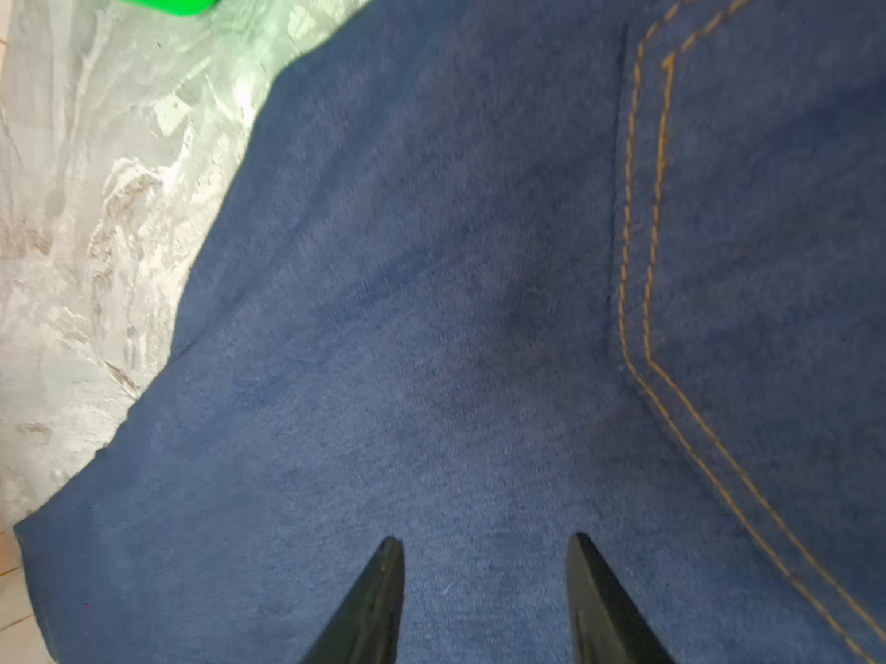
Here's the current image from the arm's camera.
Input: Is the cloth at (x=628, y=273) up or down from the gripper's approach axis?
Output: Up.
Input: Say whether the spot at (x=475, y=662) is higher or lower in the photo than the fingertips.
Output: Lower.
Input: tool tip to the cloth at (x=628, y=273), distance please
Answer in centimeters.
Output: About 8.1 cm.
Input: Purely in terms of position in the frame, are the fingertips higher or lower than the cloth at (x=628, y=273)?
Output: Lower.
